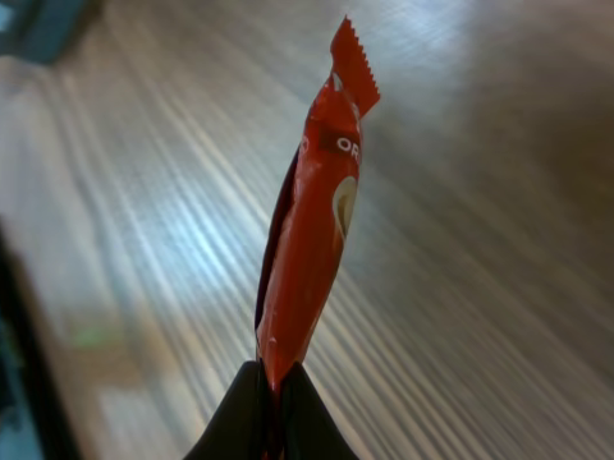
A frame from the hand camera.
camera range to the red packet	0.092 meters.
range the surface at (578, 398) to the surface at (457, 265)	0.059 meters.
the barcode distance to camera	Can't see any barcode.
